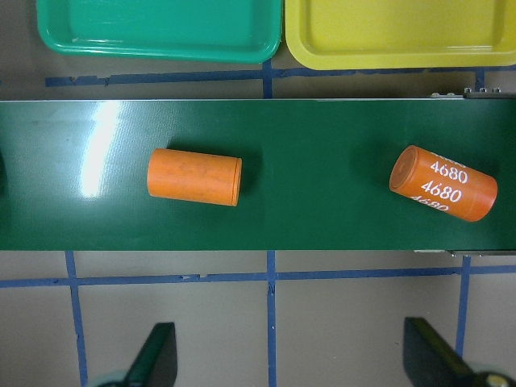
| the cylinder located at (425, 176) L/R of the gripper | right |
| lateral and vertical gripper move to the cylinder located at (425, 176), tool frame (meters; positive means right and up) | [0.132, 0.053] |
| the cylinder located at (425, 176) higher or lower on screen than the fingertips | higher |
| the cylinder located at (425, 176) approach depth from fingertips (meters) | 0.175 |
